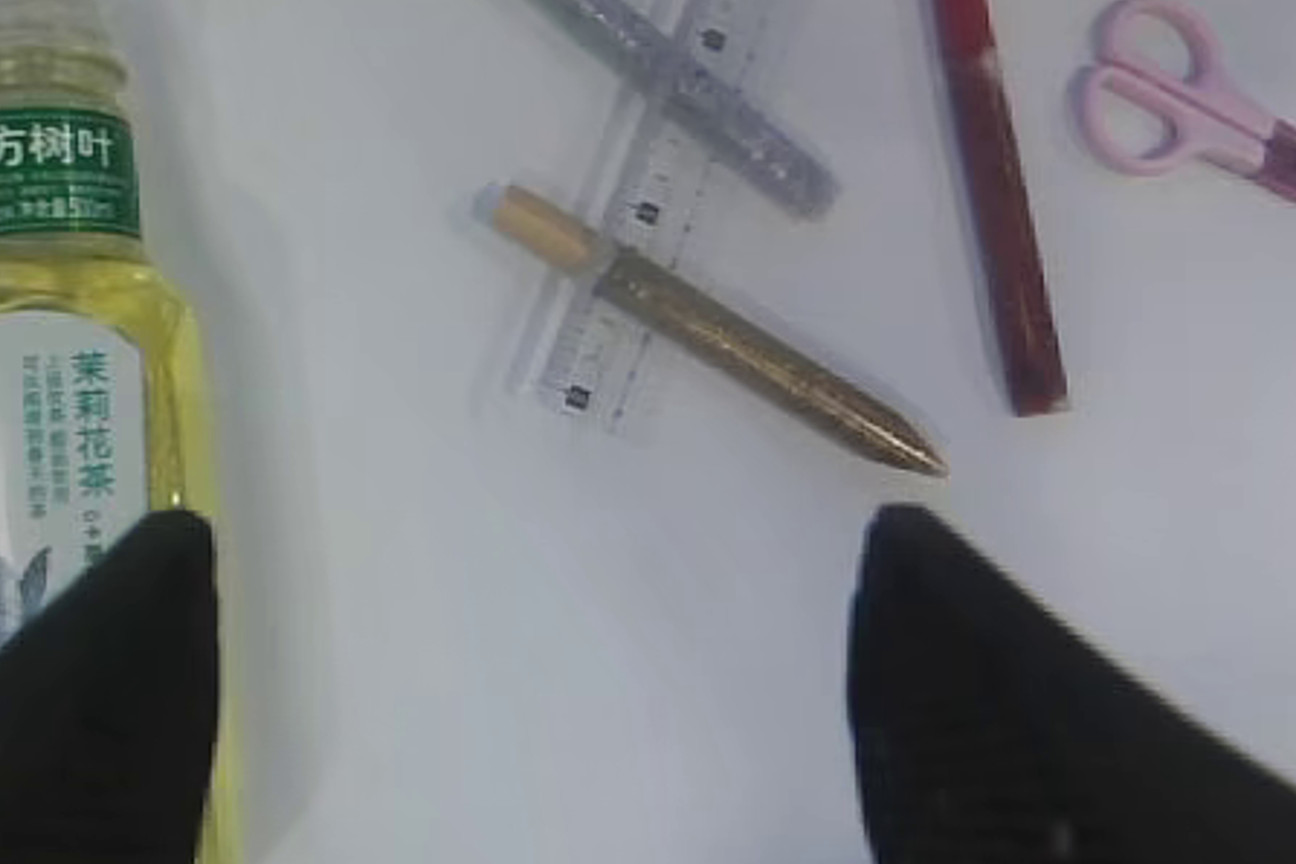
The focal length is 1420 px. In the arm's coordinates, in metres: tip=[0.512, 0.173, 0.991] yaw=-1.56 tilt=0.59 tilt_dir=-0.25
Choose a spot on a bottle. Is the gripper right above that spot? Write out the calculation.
Bottle: at (62, 485)
Going straight down, the gripper lands at: (363, 552)
Error right in the picture: about -0.062 m
Error up in the picture: about 0.014 m
Picture right, in the arm's axes = (cos(yaw), sin(yaw)) = (cos(-1.56), sin(-1.56)) = (0.011, -1.000)
Picture up, in the arm's axes = (-sin(yaw), cos(yaw)) = (1.000, 0.011)
Move = error right * picture right + error up * picture up = -0.062 * (0.011, -1.000) + 0.014 * (1.000, 0.011) = (0.013, 0.062) m
New position = tip + move = (0.512, 0.173) + (0.013, 0.062) = (0.525, 0.235) m
Distance to move = sqrt(0.013^2 + 0.062^2) = 0.063 m
Lined up (within 0.02 m)? 0.063 >= 0.02, so no
